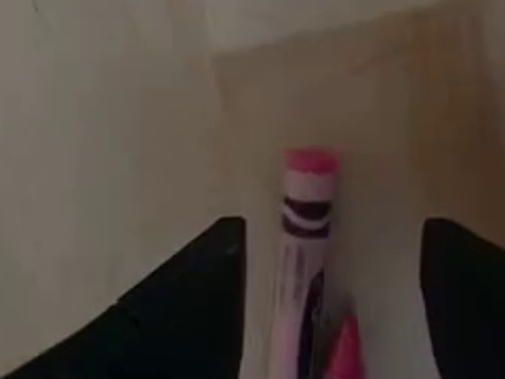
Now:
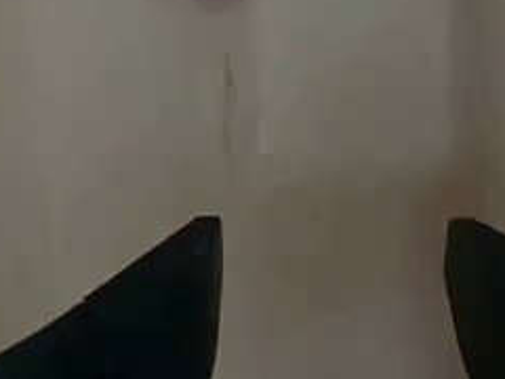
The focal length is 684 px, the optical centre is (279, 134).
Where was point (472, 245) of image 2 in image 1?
on the gripper
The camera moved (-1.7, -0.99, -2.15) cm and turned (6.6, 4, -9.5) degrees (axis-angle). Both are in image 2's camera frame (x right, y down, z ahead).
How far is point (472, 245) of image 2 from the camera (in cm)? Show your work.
Match in image 1: it moves with the camera, so can't triangulate
Estimated depth ≈ 9.5 cm
